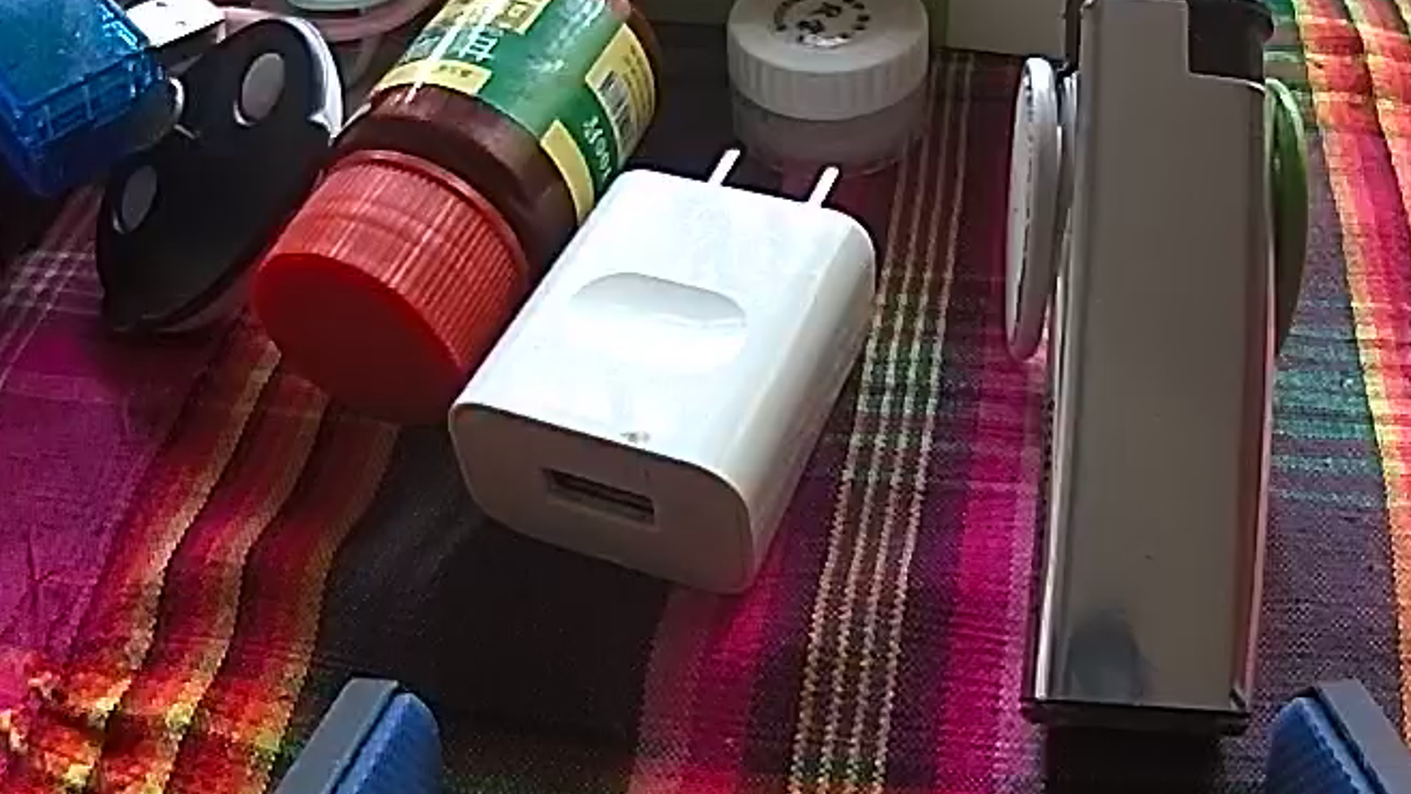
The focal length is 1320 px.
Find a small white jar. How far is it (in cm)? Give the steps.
Location: (833, 61)
Endpoints: (730, 83), (931, 66)
Size in the image = sqrt((931 - 730)^2 + (83 - 66)^2) = 202 px
Physical size: about 2.6 cm
Depth = focal length * physical size / size in the image = 1320 * 2.6 / 202 = 17.0 cm
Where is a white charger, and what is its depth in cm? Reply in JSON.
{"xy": [672, 372], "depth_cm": 12.9}
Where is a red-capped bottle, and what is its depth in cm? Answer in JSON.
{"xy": [457, 179], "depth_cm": 13.8}
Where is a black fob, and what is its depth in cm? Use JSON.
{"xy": [221, 189], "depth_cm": 15.3}
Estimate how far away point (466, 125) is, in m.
0.14
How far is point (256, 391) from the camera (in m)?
0.15
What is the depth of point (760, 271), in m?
0.14
